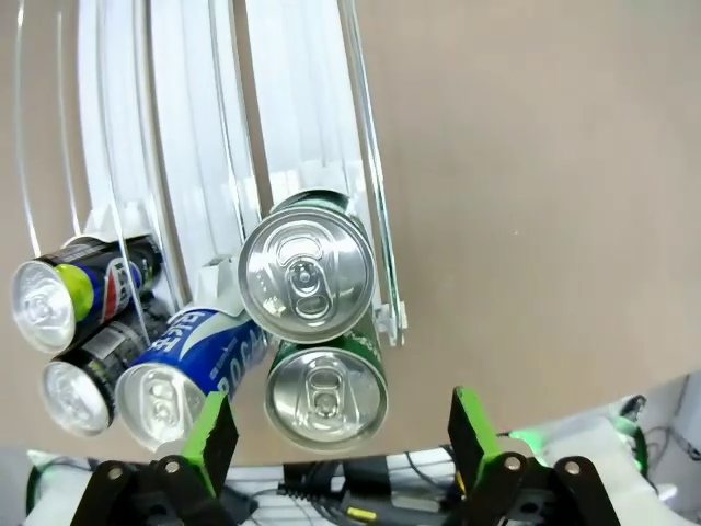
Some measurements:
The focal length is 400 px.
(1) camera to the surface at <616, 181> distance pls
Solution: About 10.8 inches from the camera.
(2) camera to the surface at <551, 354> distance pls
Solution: About 12.2 inches from the camera.
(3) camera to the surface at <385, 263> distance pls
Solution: About 11.3 inches from the camera.
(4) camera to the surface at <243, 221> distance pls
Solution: About 10.8 inches from the camera.
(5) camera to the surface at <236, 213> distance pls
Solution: About 10.7 inches from the camera.
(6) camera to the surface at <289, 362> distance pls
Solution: About 6.1 inches from the camera.
